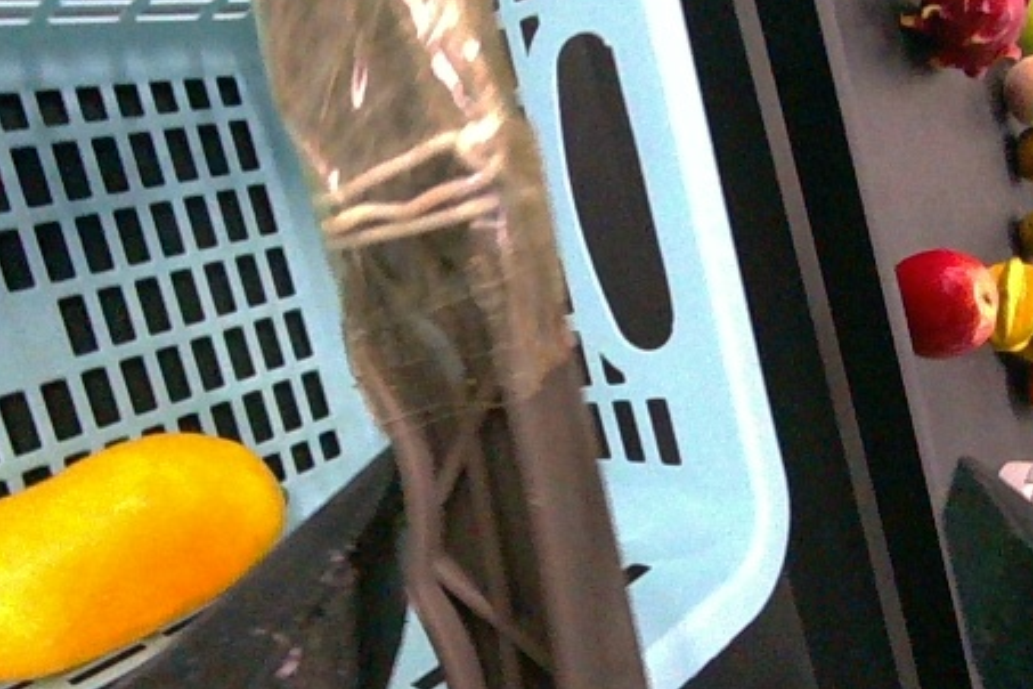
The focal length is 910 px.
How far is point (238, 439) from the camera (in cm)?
37.0
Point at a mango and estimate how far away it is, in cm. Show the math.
Pixel: (80, 550)
Endpoints: (44, 479), (122, 654)
Size in pixels = sqrt((122 - 44)**2 + (654 - 479)**2) = 192 px
True size ~ 6.4 cm
Distance = focal length * true size / size in pixels = 910 * 6.4 / 192 = 30.3 cm
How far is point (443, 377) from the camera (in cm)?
7.4
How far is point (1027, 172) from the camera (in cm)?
108.1
